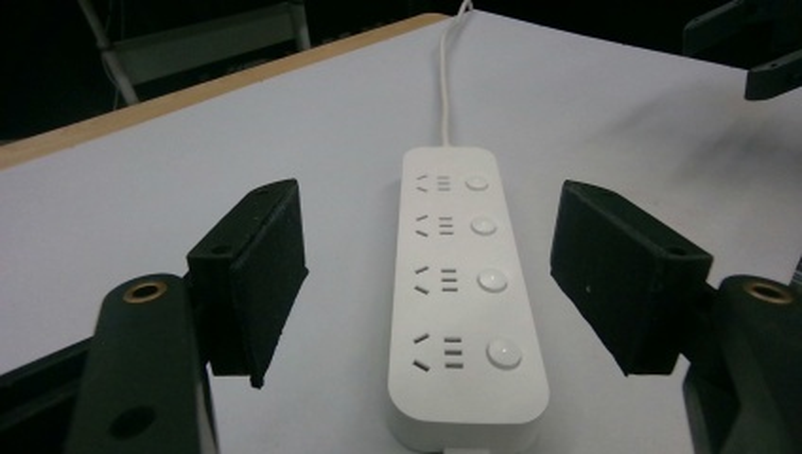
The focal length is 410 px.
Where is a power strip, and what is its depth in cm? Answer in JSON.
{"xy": [466, 379], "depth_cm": 17.6}
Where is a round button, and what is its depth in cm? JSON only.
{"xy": [505, 354], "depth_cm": 18.2}
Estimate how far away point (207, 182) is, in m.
0.342
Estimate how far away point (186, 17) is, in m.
1.598
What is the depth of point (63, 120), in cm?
143.5
